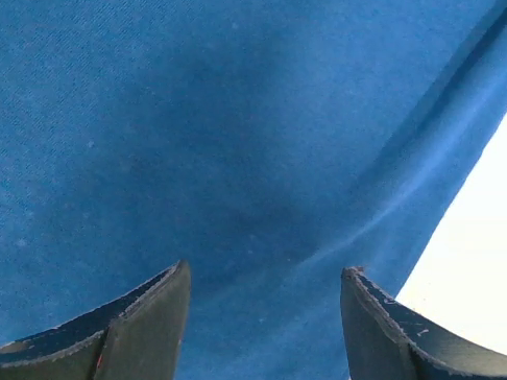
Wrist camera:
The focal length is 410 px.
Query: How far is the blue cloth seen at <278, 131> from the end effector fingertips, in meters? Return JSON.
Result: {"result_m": 0.062}
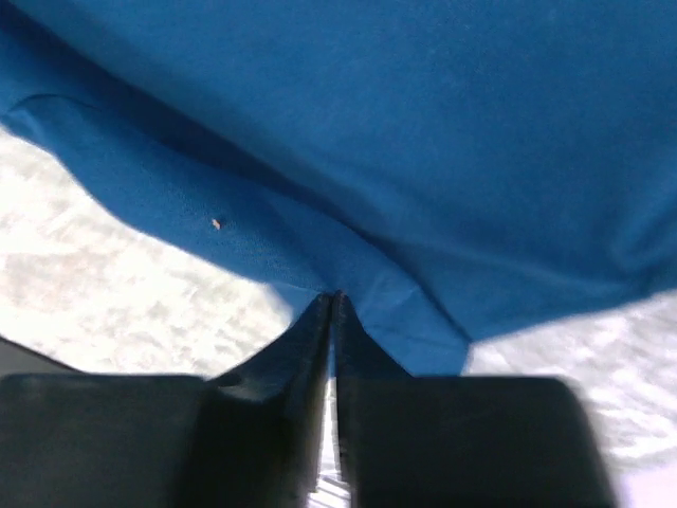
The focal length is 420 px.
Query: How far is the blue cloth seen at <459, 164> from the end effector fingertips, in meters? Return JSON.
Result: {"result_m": 0.070}
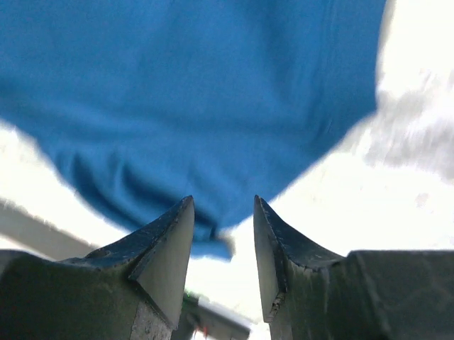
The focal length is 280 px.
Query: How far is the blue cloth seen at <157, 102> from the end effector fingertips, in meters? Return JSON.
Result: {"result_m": 0.094}
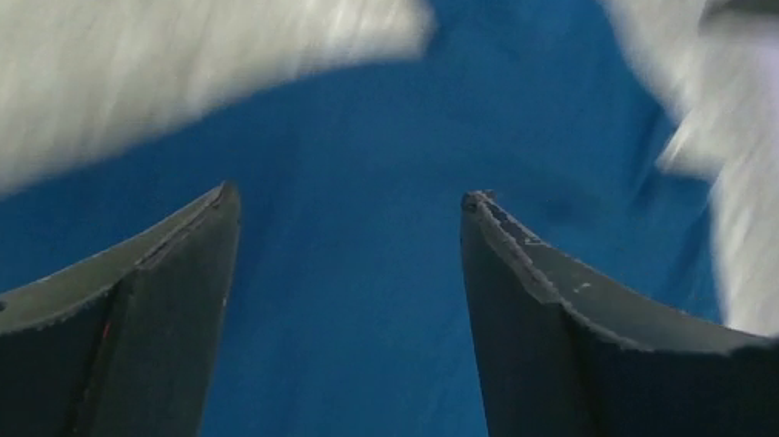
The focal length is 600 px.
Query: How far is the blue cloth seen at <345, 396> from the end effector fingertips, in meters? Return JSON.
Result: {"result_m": 0.239}
